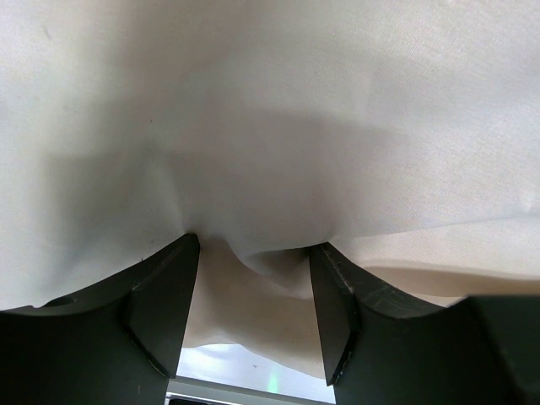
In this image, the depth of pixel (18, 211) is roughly 0.139 meters.
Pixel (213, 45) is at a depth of 0.086 meters.
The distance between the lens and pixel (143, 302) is 0.088 meters.
